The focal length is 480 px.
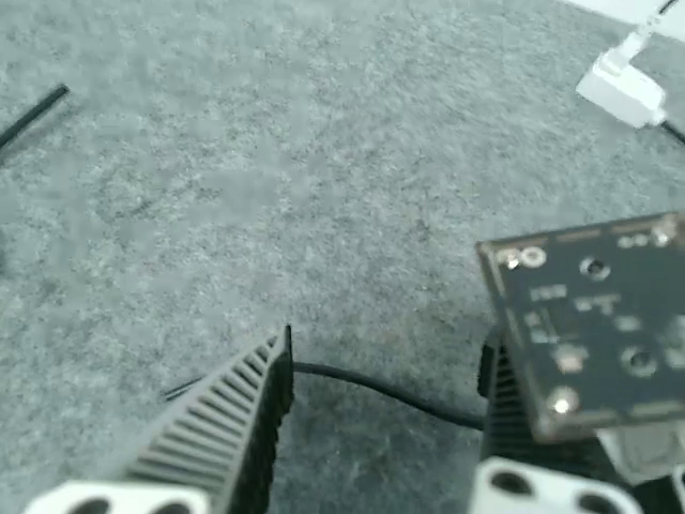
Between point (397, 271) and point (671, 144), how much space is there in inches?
9.36

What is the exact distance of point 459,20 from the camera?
0.343 metres

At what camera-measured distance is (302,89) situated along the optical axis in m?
0.267

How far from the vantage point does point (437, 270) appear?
224 millimetres

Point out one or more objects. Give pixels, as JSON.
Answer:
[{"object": "black cable", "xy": [377, 386]}, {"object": "circuit board", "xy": [599, 322]}]

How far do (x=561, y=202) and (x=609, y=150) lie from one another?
70 mm

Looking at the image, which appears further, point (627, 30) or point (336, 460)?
point (627, 30)

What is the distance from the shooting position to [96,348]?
0.172 meters

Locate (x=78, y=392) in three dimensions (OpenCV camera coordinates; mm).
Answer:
(-88, 45, 163)

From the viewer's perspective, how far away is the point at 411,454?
17.8 cm

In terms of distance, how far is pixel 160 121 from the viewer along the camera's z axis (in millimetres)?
232

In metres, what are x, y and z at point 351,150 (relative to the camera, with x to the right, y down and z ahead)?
(0.006, -0.056, 0.252)

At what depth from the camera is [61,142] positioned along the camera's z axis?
8.35 inches

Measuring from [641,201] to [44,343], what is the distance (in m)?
0.310

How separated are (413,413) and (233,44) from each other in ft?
0.719

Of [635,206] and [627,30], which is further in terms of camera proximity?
[627,30]

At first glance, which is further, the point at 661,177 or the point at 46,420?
the point at 661,177

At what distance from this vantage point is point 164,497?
68mm
